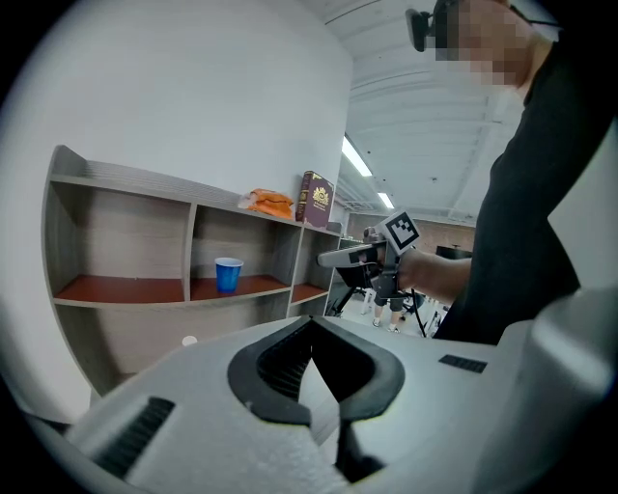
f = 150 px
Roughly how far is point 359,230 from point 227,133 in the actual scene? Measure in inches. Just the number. 207.2
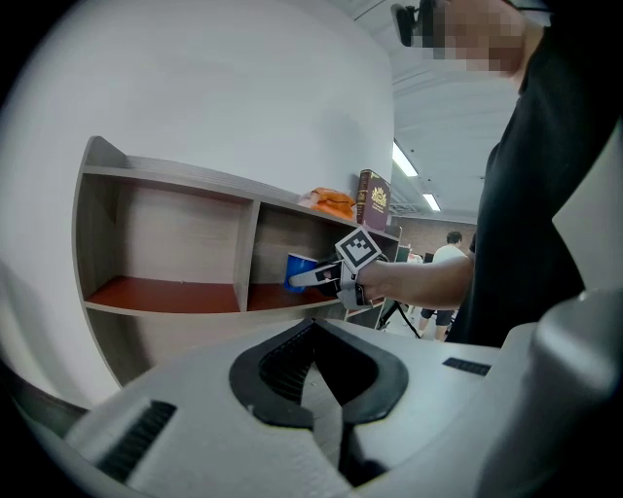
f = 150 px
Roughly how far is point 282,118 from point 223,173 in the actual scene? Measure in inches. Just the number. 9.4
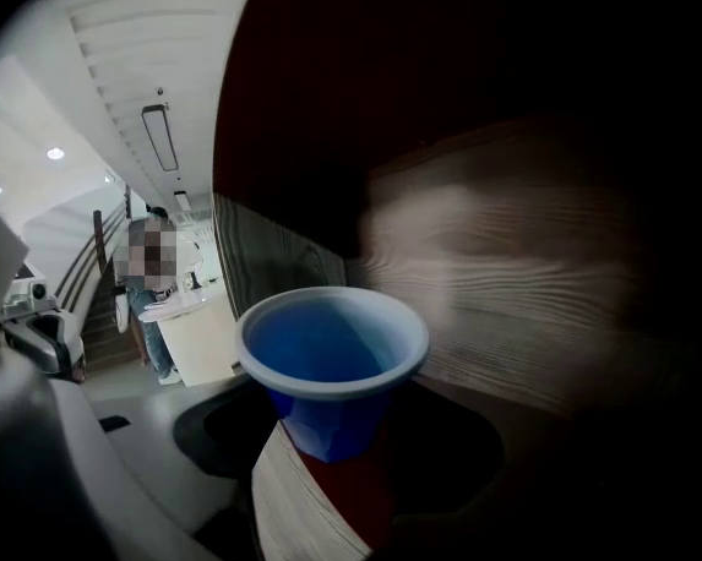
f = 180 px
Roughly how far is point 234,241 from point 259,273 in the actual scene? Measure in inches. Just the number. 1.5
